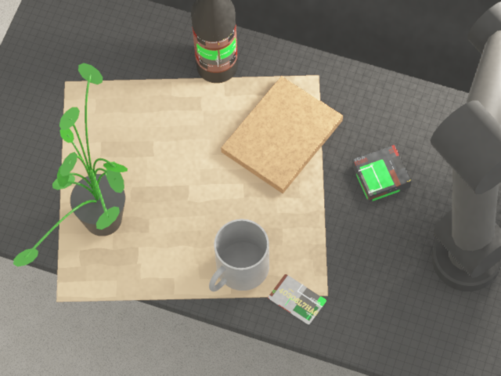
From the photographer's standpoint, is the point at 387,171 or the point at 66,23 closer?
the point at 387,171

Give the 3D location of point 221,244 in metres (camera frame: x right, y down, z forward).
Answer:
(-0.050, 0.097, 2.576)

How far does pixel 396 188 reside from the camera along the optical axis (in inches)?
103.89

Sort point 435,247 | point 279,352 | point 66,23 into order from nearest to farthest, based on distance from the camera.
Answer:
point 435,247 → point 66,23 → point 279,352

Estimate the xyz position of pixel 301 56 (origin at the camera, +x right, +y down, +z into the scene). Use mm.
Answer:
(94, -241, 2774)

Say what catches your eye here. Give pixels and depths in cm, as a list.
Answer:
- box (381, 173): 264.2 cm
- card (297, 298): 257.6 cm

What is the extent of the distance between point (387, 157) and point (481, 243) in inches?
11.61

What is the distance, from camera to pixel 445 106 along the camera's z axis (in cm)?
272.6

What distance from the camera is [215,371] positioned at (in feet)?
10.471

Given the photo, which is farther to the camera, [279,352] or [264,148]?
[279,352]

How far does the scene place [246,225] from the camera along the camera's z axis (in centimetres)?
255.1

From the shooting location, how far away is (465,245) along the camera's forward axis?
2.449 meters

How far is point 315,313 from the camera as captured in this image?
256.4cm

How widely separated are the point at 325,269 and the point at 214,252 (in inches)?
8.00

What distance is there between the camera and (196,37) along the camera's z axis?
2636 mm

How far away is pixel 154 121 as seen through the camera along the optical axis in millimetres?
2723

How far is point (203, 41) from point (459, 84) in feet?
2.024

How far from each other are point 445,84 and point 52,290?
0.959 metres
